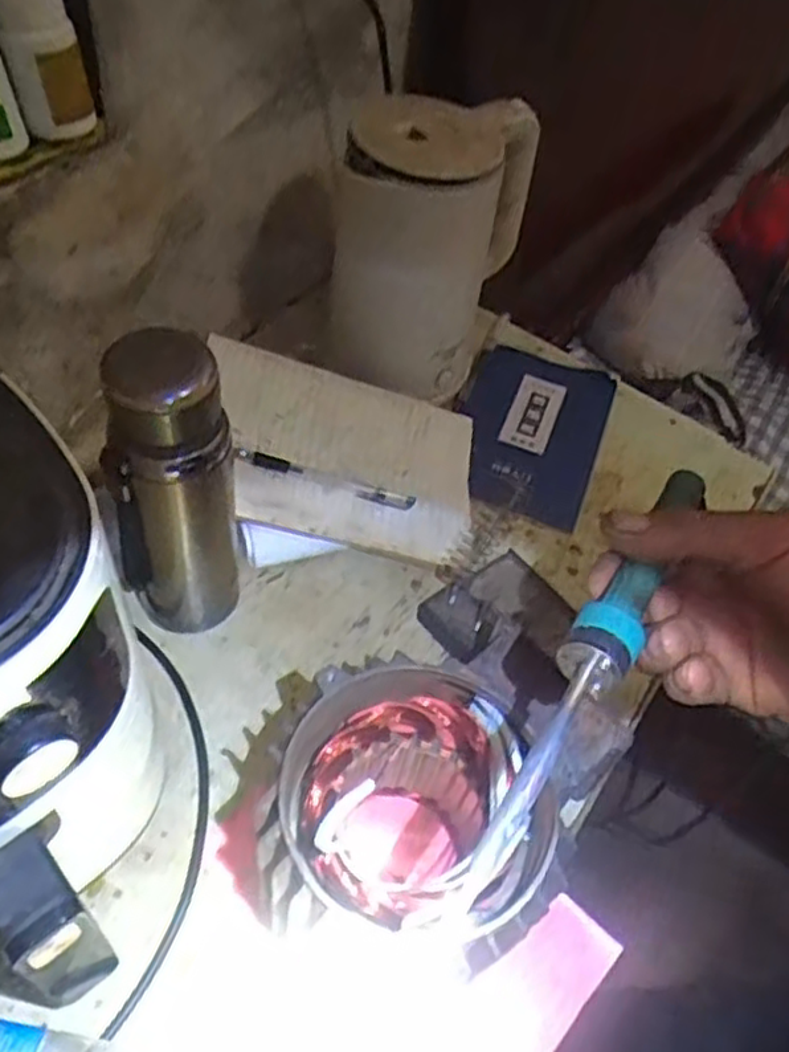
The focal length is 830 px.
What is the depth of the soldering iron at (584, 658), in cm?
32.8
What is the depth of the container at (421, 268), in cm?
74.8
